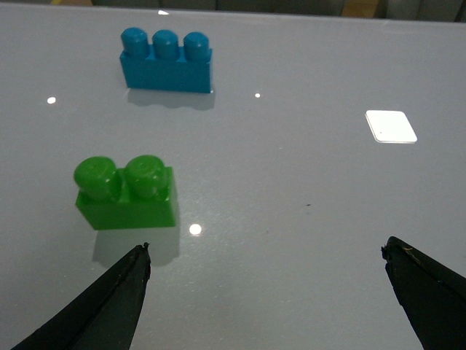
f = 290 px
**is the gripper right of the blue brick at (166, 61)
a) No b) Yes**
b

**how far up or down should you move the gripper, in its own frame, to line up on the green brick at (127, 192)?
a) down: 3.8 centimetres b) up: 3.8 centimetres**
a

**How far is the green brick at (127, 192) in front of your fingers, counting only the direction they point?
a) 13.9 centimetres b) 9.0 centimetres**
b

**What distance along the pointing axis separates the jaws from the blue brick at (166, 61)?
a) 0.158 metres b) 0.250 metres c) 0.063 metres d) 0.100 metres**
b

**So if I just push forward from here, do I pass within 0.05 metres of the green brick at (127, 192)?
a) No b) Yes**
a

